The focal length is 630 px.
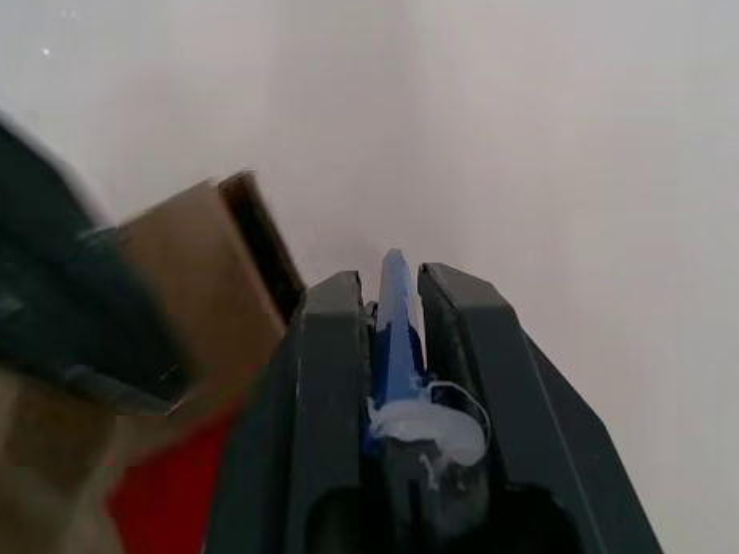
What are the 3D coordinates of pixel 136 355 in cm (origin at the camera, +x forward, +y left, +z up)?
(9.9, 3.7, -1.2)

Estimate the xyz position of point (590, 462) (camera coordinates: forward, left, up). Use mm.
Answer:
(62, -21, -18)

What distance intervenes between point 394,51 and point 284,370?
17.8 cm

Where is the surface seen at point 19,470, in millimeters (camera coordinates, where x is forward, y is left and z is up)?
(113, 62, -35)

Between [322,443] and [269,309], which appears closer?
[322,443]

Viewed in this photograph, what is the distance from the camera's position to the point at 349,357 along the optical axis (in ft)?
0.229

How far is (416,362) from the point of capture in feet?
0.238

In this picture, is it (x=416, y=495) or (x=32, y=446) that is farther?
(x=32, y=446)

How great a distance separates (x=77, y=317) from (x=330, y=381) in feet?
0.163

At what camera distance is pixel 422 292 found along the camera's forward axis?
0.300 feet

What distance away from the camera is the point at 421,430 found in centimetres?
6.3

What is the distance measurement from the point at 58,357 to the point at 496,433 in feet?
0.213

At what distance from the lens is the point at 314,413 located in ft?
0.209

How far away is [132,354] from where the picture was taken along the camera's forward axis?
0.099m

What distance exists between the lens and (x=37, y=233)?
0.097m

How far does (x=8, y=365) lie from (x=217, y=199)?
2.01 inches

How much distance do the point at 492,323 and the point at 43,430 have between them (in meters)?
0.087

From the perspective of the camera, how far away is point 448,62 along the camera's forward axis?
0.218m

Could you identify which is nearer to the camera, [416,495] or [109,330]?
[416,495]

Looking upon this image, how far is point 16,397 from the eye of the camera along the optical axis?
117mm

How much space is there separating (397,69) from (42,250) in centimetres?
15.4
